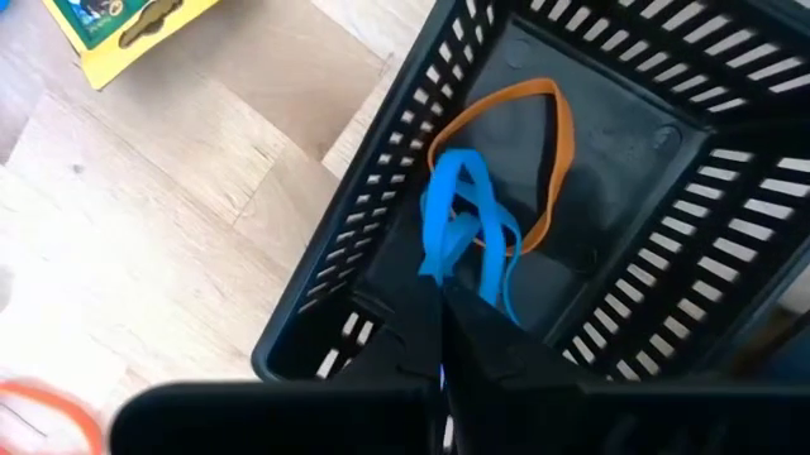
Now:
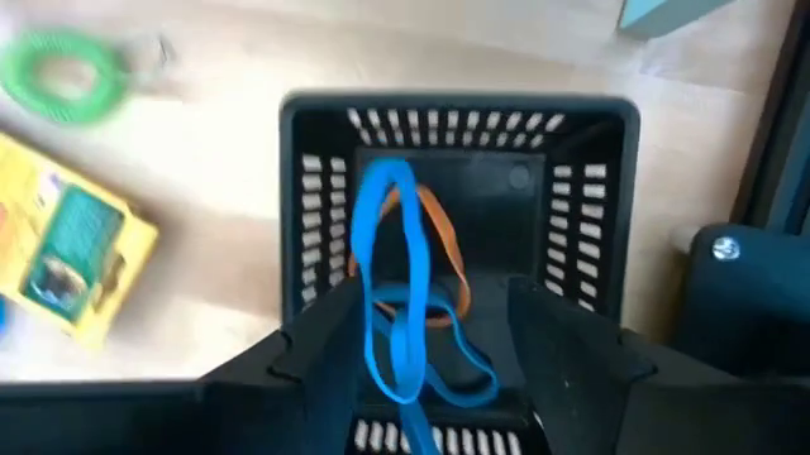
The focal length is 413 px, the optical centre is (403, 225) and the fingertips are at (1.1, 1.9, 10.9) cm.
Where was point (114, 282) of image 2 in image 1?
[160, 21]
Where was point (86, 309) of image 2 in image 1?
[111, 35]
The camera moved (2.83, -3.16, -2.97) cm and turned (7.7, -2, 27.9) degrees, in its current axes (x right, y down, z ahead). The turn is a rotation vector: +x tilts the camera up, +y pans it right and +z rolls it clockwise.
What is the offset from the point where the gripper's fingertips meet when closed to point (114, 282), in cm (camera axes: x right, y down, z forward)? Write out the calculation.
Match in image 1: (160, 21)
Lens distortion: small
Without the rotation = (160, 21) rotated by (-7.7, 2, -27.9) degrees = (136, 211)
Disparity in y = 211 - 282 = -71 px
Pixels from centre = 211 - 225 = -14 px
Depth = (focal length * move down - pixels from centre * move ahead) / disparity = (413 * (-3.16) - (-14) * (-2.97)) / (-71) = (-1305.08 - 41.58) / (-71) = -1346.66 / (-71) = 19.0 cm
Right of the camera ~ -13.5 cm
Down from the camera ~ 2.6 cm
From the fingertips = (right, down, depth) - fingertips = (-13.5, 2.6, 19.0) - (1.1, 1.9, 10.9) = (-14.6, 0.7, 8.1) cm
Between the fingers? no
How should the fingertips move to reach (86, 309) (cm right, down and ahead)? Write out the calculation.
Match in image 1: (111, 35)
Lens distortion: small
Without the rotation = (111, 35) rotated by (-7.7, 2, -27.9) degrees = (100, 244)
Disparity in y = 244 - 309 = -65 px
Pixels from centre = 244 - 225 = 19 px
Depth = (focal length * move down - pixels from centre * move ahead) / disparity = (413 * (-3.16) - 19 * (-2.97)) / (-65) = (-1305.08 - (-56.43)) / (-65) = -1248.65 / (-65) = 19.2 cm
Right of the camera ~ -14.9 cm
Down from the camera ~ 3.9 cm
From the fingertips = (right, down, depth) - fingertips = (-14.9, 3.9, 19.2) - (1.1, 1.9, 10.9) = (-16.0, 2.0, 8.3) cm
Between the fingers? no
